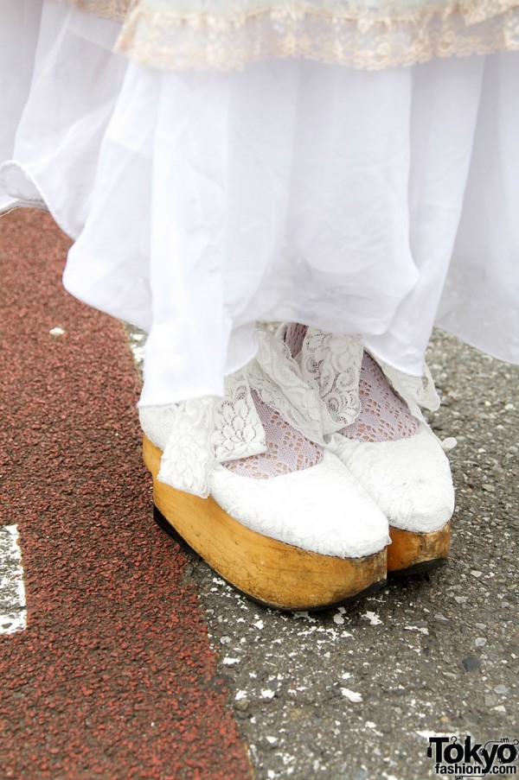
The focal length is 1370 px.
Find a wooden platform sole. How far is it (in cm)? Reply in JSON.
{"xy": [260, 554], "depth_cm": 111.5}
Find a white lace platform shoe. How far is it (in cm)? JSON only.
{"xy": [265, 488], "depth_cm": 111.3}
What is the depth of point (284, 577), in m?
1.110
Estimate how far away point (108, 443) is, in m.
1.373
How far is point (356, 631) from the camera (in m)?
1.117
